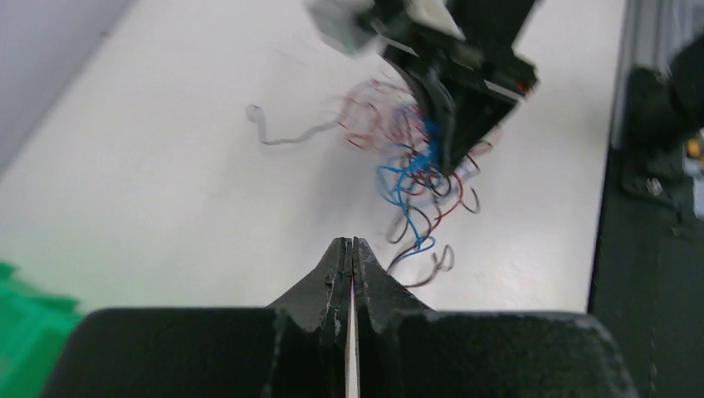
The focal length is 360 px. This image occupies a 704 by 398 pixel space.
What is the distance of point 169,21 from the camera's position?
52.0 centimetres

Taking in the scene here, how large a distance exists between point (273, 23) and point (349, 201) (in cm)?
29.5

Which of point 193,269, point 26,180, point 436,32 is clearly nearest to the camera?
point 436,32

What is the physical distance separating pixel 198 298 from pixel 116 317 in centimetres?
39.3

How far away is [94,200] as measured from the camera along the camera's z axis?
0.426 metres

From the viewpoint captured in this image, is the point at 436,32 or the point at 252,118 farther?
the point at 252,118

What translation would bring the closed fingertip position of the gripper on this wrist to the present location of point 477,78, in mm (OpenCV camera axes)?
(77, -96, 76)

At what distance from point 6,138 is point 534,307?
2.190ft

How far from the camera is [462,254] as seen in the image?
39.9 centimetres

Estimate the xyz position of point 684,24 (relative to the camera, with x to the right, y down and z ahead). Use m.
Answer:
(0.471, -0.256, 0.513)

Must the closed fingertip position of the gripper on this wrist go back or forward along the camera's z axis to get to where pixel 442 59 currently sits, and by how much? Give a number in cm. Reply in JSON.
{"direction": "forward", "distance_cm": 5.5}

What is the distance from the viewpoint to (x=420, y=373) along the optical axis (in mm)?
30

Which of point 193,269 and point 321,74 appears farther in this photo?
point 321,74

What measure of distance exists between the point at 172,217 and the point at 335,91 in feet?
0.835

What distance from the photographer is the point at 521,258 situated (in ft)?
1.303

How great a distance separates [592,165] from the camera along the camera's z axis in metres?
0.436

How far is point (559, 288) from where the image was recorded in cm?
38.6

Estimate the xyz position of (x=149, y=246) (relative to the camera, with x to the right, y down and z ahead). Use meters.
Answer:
(-0.236, 0.050, 0.405)

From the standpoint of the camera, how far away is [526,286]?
387 mm

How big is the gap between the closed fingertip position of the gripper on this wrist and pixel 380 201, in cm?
27.4

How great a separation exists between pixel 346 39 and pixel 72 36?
0.513 m

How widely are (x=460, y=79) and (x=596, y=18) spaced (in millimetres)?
454

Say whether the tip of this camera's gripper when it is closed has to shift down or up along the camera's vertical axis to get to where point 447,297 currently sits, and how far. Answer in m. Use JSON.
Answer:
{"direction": "down", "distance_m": 0.083}

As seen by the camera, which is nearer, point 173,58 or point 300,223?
point 300,223

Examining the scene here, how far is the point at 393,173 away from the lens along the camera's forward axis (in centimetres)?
43.3

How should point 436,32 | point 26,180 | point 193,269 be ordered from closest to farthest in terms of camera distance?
1. point 436,32
2. point 193,269
3. point 26,180

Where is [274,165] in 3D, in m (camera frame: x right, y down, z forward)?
(-0.100, -0.045, 0.438)
